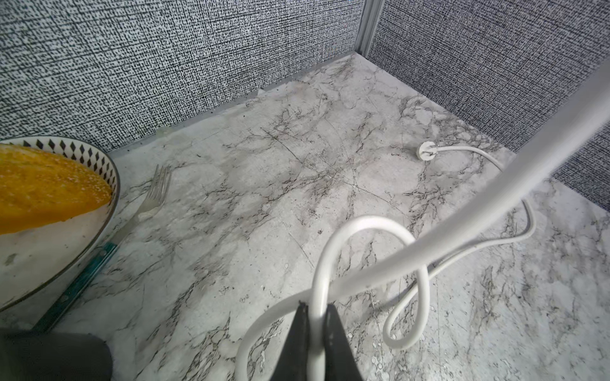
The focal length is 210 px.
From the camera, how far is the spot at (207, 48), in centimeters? Around 35.0 centimeters.
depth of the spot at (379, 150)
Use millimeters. I'd estimate 398 millimeters.
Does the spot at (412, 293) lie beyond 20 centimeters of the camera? yes
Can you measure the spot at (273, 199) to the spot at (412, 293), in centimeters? roughly 21.7 centimeters
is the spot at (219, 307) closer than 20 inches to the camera yes
